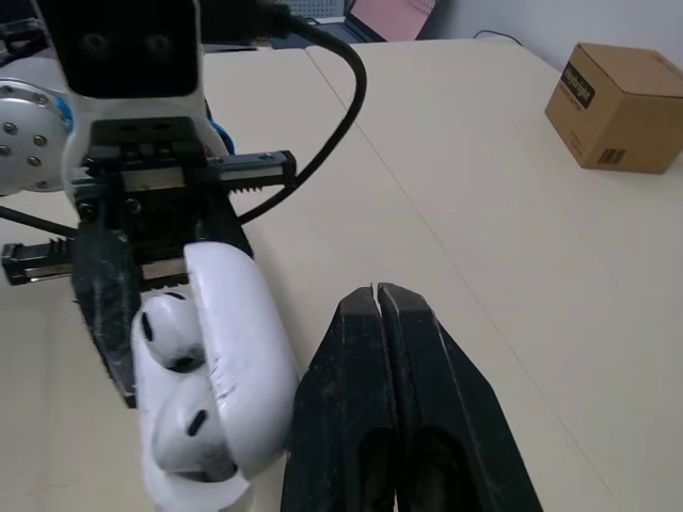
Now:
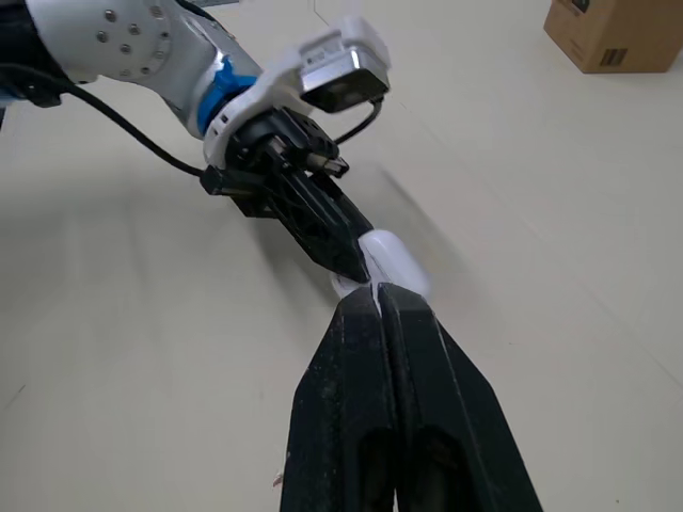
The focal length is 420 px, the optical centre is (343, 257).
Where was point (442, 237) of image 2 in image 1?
hidden
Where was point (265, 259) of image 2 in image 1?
hidden
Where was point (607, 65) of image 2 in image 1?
[605, 163]
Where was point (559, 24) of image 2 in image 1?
[561, 112]
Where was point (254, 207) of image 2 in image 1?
moved
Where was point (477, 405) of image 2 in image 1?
on the gripper
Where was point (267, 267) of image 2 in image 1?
hidden
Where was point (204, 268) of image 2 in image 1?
hidden
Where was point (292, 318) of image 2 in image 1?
hidden
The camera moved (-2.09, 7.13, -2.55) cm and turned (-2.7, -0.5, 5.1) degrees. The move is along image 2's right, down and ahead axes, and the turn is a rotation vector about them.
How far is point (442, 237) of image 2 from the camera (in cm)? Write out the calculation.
Match in image 1: hidden, so can't triangulate
Depth by eye: about 31.7 cm
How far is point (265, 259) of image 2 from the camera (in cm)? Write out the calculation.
Match in image 1: hidden, so can't triangulate
Depth by eye: about 30.0 cm
